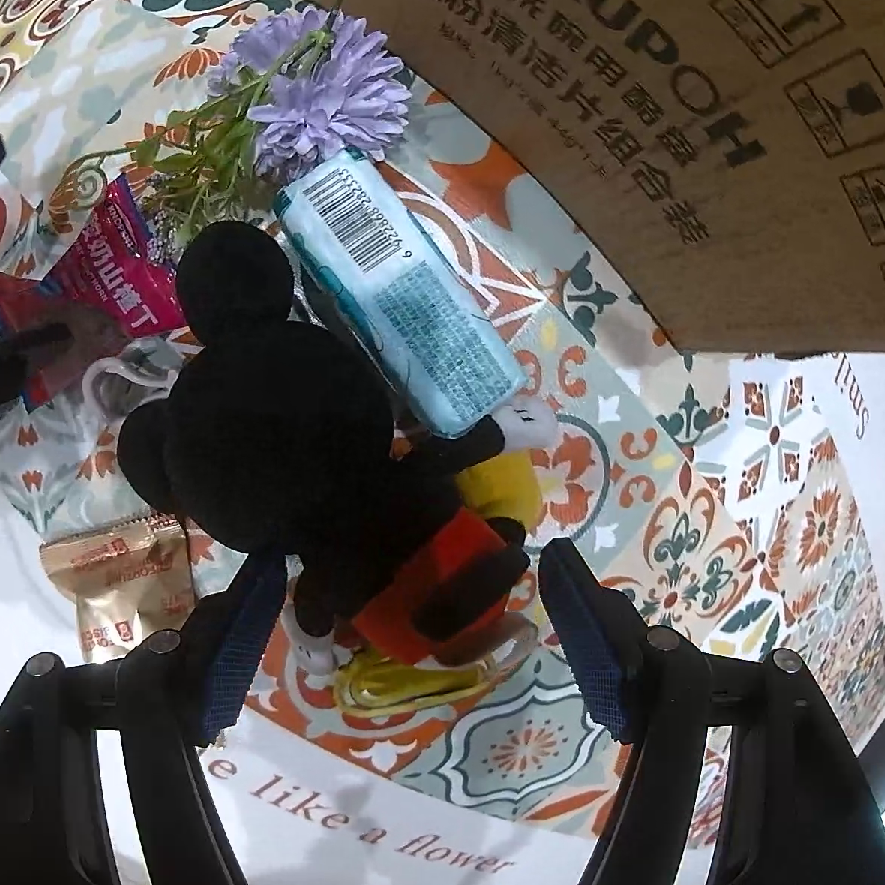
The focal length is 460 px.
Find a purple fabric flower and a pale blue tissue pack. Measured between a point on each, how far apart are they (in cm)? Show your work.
Purple fabric flower: pixel (351, 101), depth ~ 10.4 cm
Pale blue tissue pack: pixel (351, 229), depth ~ 9.6 cm
Offset in the image plane ~ 4.6 cm
Depth offset = 10.4 - 9.6 = 0.8 cm
Straight-line distance = sqrt(offset in the image plane**2 + depth offset**2) = sqrt(4.6**2 + 0.8**2) = 4.7 cm
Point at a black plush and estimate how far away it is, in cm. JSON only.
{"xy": [268, 442], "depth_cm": 10.1}
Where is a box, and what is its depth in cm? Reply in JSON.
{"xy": [734, 94], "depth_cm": 5.8}
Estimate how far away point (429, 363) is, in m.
0.102
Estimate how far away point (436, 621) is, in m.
0.094
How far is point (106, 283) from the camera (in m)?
0.115
